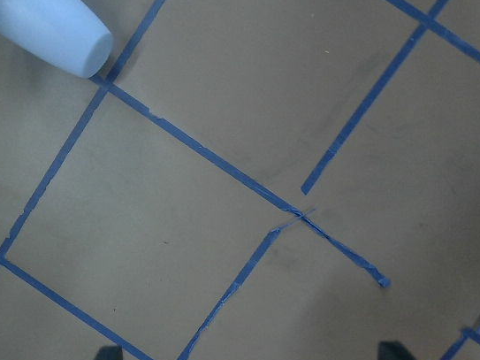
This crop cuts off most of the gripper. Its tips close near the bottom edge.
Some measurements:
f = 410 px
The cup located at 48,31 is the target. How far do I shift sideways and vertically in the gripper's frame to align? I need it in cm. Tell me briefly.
Move 17.4 cm to the left and 19.7 cm up.
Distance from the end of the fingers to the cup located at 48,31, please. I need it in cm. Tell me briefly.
My estimate: 36.0 cm.
